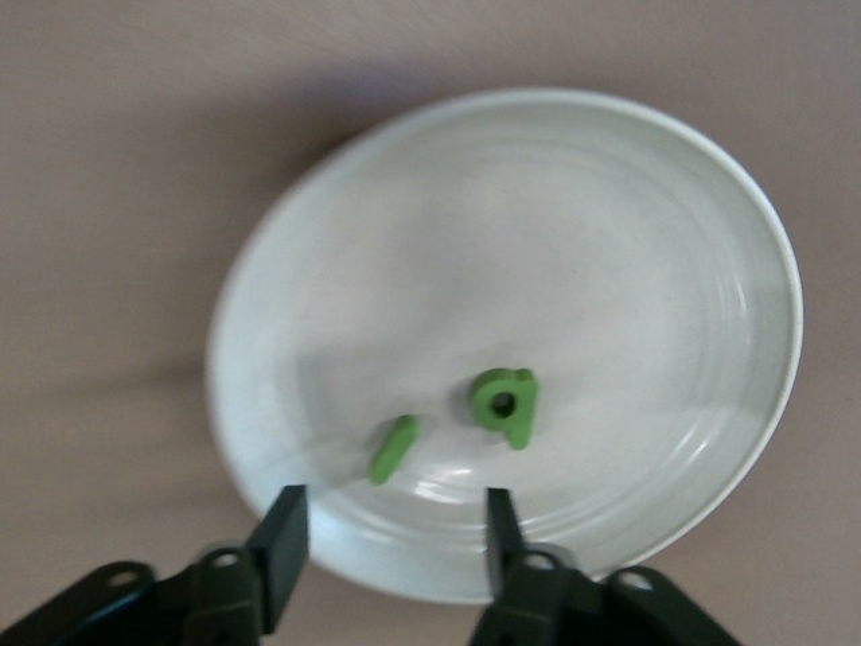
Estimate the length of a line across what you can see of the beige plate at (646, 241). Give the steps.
True size ≈ 19.1 cm
Edge pixels: (211, 412), (798, 273)
Apparent size = sqrt((798 - 211)^2 + (412 - 273)^2) = 603 px
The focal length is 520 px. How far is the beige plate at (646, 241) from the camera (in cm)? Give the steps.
Depth = focal length * true size / apparent size = 520 * 19.1 / 603 = 16.5 cm
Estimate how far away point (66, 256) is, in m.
0.17
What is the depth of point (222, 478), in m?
0.21
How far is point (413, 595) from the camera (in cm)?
21.4
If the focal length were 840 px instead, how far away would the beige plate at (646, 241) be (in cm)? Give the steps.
Depth = focal length * true size / apparent size = 840 * 19.1 / 603 = 26.6 cm
